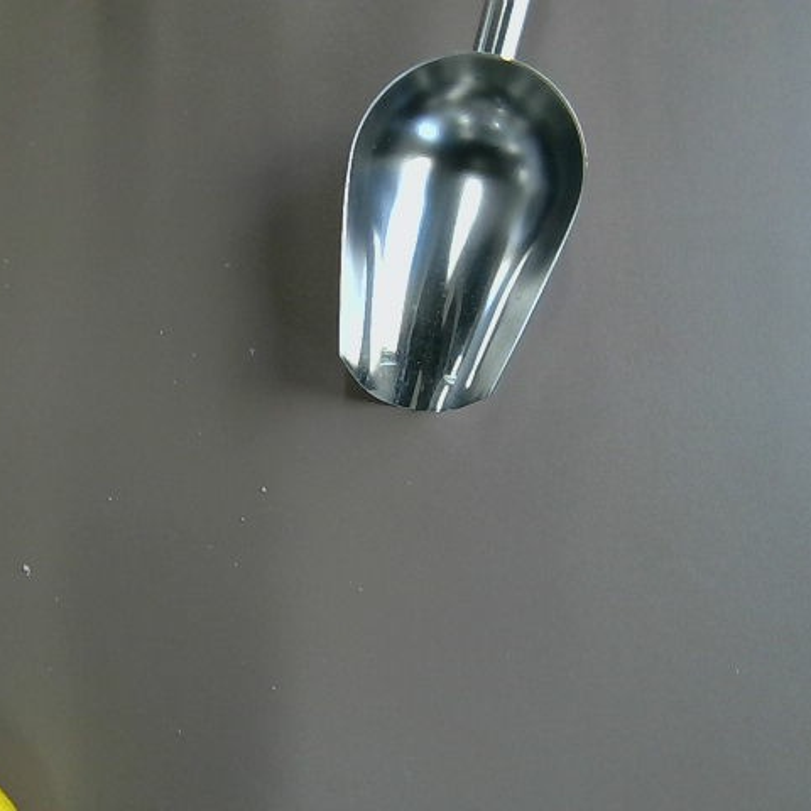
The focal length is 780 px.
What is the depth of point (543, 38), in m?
0.364
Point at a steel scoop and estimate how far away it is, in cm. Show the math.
Location: (465, 169)
Edges: (347, 184), (572, 222)
Span in the image = sqrt((572 - 347)**2 + (222 - 184)**2) = 228 px
Actual span ~ 9.3 cm
Depth = focal length * actual span / span in the image = 780 * 9.3 / 228 = 31.8 cm
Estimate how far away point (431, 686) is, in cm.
33.6
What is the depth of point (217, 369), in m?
0.356
